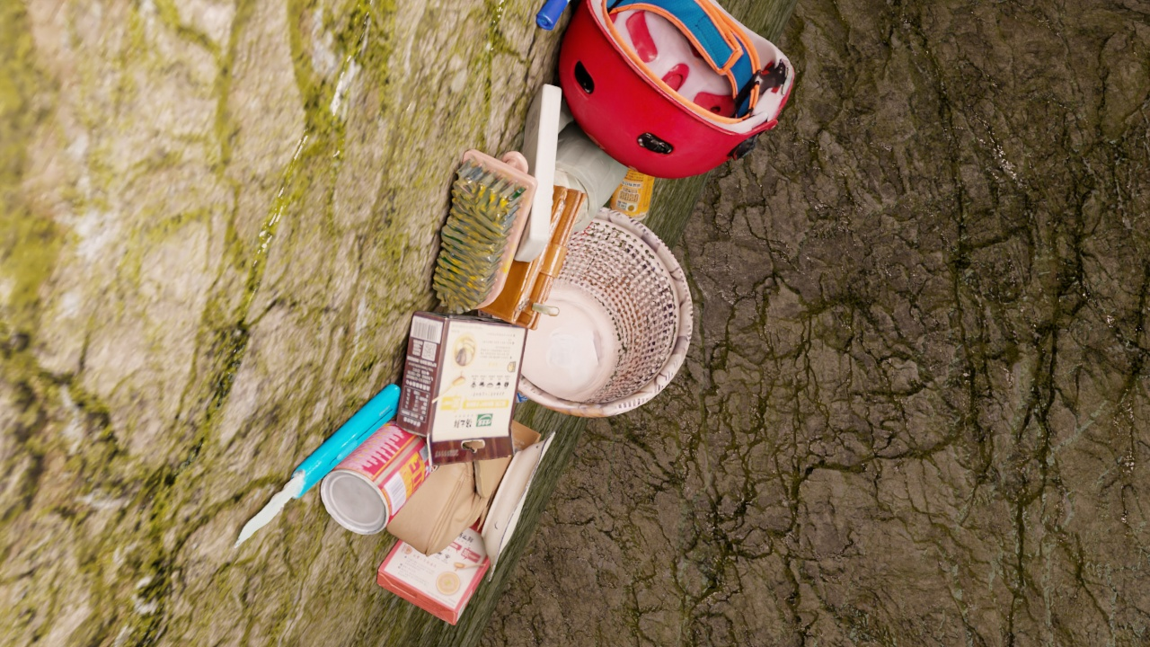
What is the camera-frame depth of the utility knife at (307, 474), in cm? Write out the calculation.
Edge pixels: (241, 529), (400, 391)
Real size across the view ≈ 16.6 cm
Apparent size = √((400 − 241)² + (529 − 391)²) = 211 px
Focal length ≈ 820 px
Depth = focal length × real size ÷ apparent size = 820 × 16.6 ÷ 211 = 64.5 cm
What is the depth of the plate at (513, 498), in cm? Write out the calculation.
Edge pixels: (550, 433), (488, 580)
Real size across the view ≈ 19.3 cm
Apparent size = √((550 − 488)² + (580 − 433)²) = 160 px
Depth = focal length × real size ÷ apparent size = 820 × 19.3 ÷ 160 = 98.9 cm
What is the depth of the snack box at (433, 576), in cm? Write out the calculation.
Edge pixels: (396, 541), (478, 585)
Real size across the view ≈ 11.8 cm
Apparent size = √((478 − 396)² + (585 − 541)²) = 93 px
Depth = focal length × real size ÷ apparent size = 820 × 11.8 ÷ 93 = 104.0 cm
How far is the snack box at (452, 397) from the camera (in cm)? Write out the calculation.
Edge pixels: (460, 315), (460, 462)
Real size across the view ≈ 13.2 cm
Apparent size = 462 − 315 = 147 px
Depth = focal length × real size ÷ apparent size = 820 × 13.2 ÷ 147 = 73.6 cm
